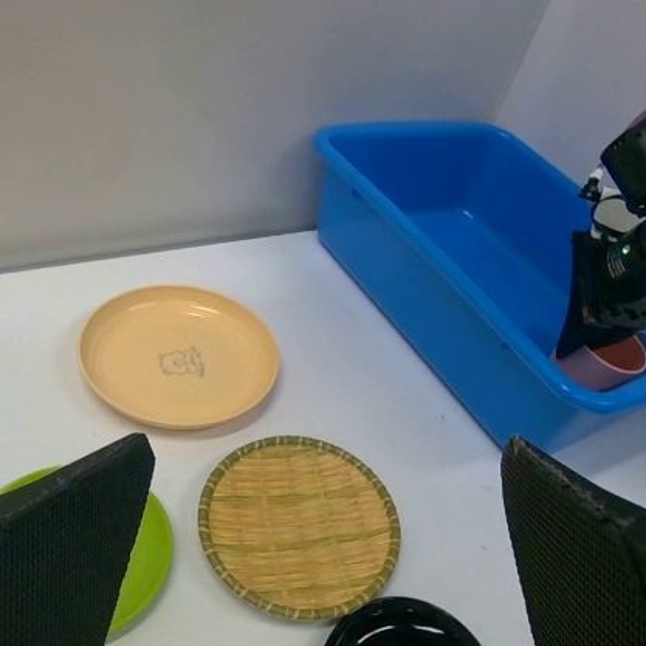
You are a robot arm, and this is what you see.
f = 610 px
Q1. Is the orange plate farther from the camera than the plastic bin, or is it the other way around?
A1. the plastic bin

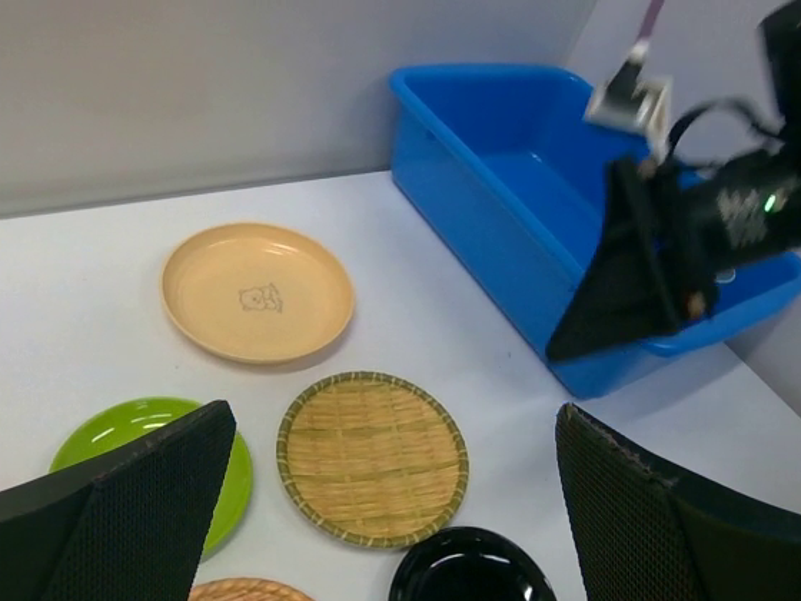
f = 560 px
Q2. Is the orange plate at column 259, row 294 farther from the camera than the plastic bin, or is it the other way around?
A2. the plastic bin

